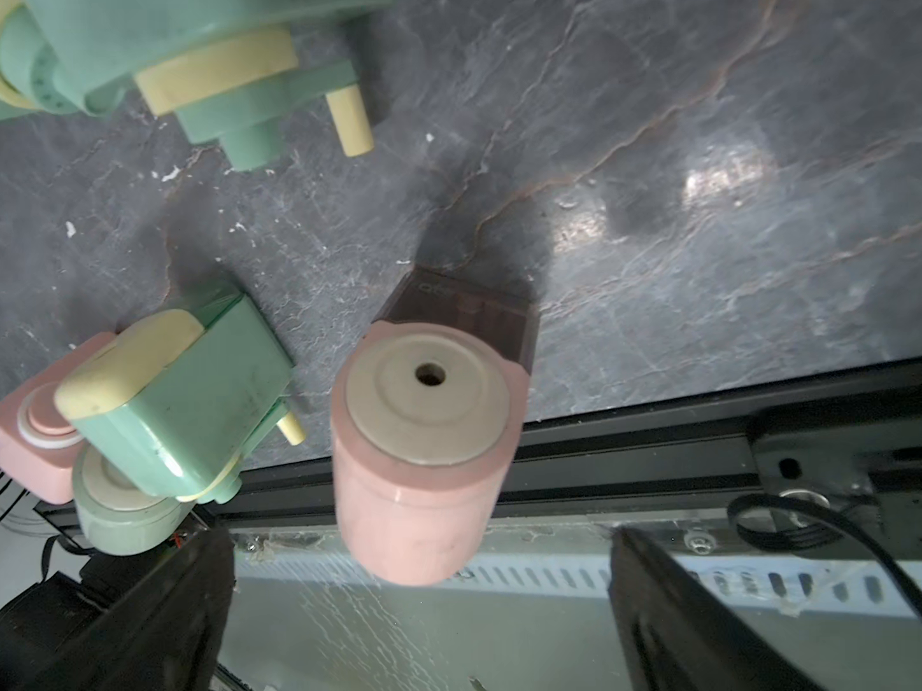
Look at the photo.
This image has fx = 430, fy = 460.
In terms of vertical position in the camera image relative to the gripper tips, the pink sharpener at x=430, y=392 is further up.
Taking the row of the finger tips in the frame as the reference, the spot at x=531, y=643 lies below it.
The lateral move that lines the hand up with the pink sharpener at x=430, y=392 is 0.2 centimetres to the right.
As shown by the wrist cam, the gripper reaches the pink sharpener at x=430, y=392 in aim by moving up.
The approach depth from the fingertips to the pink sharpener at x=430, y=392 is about 3.2 centimetres.
